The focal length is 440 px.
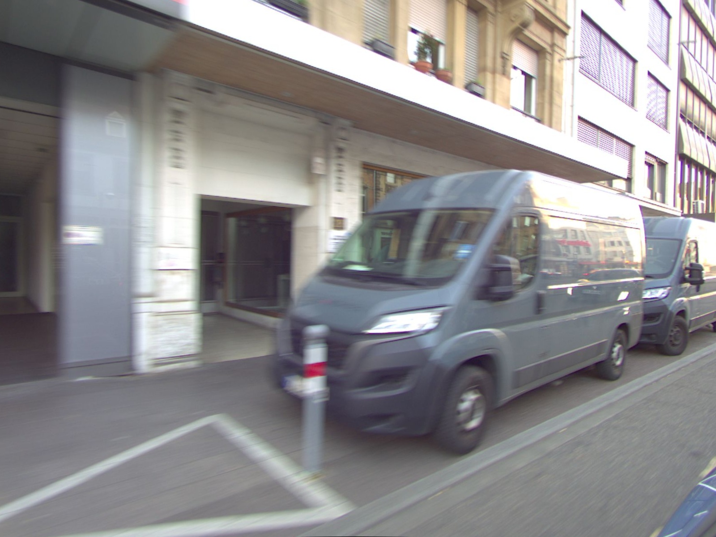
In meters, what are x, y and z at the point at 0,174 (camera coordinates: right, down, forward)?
(-8.04, -2.03, 9.94)

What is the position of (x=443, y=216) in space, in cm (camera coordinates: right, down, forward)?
(106, -61, 547)

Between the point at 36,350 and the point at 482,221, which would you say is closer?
the point at 482,221

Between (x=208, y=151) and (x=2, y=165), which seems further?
(x=2, y=165)

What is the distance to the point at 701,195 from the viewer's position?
23268 millimetres

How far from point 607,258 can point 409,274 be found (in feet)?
9.77

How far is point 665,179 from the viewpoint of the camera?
20181 mm

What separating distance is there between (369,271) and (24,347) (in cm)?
550

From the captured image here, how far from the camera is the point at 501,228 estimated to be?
3848mm

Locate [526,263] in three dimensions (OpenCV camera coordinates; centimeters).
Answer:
(168, -5, 442)

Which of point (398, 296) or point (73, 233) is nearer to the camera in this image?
point (398, 296)

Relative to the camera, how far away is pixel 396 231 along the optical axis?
18.8ft

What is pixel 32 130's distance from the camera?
20.6ft

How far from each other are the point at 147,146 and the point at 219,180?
1120 millimetres

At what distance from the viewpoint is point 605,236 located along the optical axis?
5.30 m

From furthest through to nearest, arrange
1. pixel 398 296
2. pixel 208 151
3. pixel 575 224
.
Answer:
pixel 208 151, pixel 575 224, pixel 398 296

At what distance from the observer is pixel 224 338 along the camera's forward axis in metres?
7.70

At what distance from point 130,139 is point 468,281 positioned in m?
4.33

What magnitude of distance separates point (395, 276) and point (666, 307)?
576cm

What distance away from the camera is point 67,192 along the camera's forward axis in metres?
4.82

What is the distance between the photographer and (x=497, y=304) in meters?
3.71

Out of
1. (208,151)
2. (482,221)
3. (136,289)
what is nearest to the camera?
(482,221)

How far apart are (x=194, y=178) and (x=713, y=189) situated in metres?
29.4
